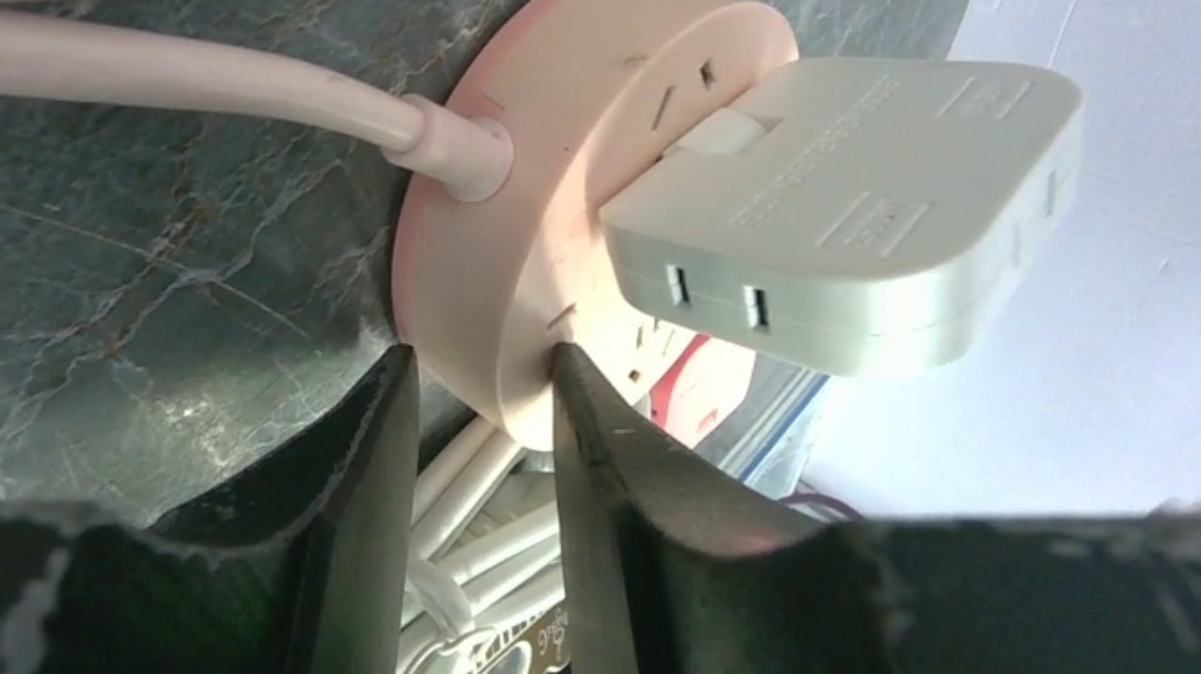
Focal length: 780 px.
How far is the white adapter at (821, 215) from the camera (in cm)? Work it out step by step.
True span ~ 6.7 cm
Edges: (603, 208), (1056, 223)
Apparent span = sqrt((1056 - 603)**2 + (223 - 208)**2) = 453 px
Distance from the camera = focal length * true span / apparent span = 780 * 6.7 / 453 = 11.5 cm
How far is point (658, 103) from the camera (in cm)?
12.8
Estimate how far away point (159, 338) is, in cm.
11.4
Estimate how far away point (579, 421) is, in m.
0.103
